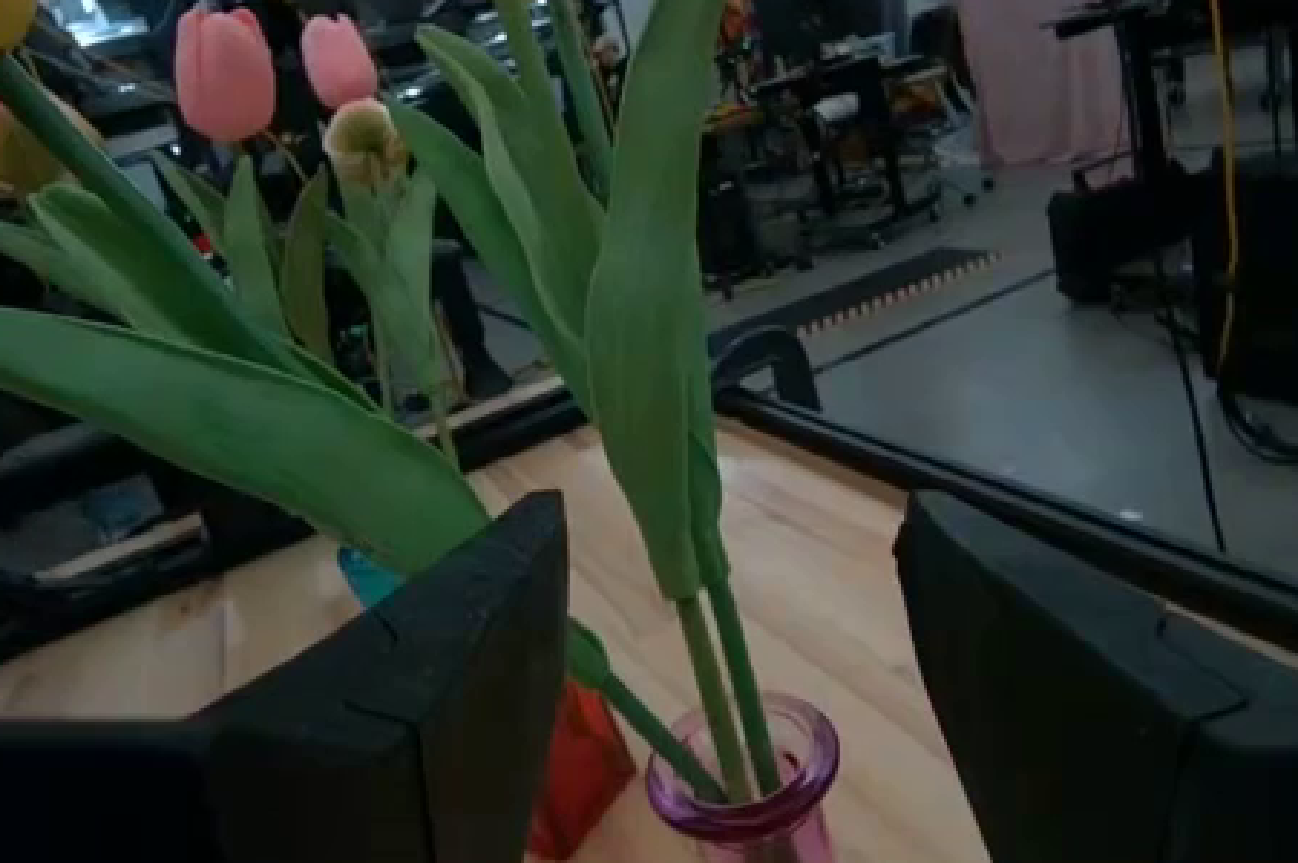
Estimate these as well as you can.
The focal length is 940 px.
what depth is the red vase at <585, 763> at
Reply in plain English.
The distance between the lens and the red vase at <585, 763> is 355 millimeters.
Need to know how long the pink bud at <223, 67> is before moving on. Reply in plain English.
The object referred to as the pink bud at <223, 67> is roughly 47 millimeters long.
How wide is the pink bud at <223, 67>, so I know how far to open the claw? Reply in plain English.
From the image, the width of the pink bud at <223, 67> is estimated at 33 millimeters.
